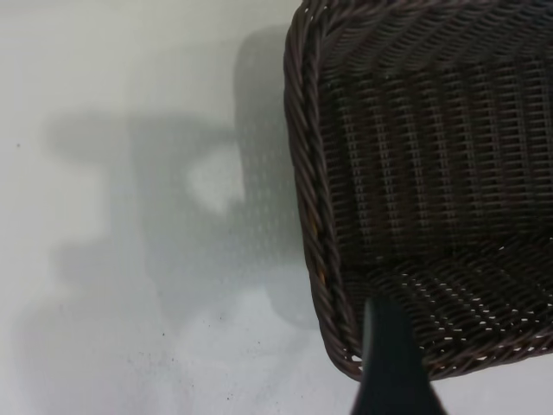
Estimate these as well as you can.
Which sits closer to the camera, point [325, 194] or point [209, 64], in this frame?
point [325, 194]
What depth would a depth sensor at the camera report for point [92, 76]? Roughly is fine.
The camera is 13 inches from point [92, 76].
Depth estimate for point [78, 31], please. Roughly is fine.
Maybe 13 inches.
What's the depth to point [467, 262]? Roughly is fine.
Estimated at 14 inches.
How far into the scene is point [274, 156], counting from the camera? Roughly is fine.
Close to 14 inches.
Report the depth value at point [65, 376]. Roughly is fine.
The depth is 13 inches.
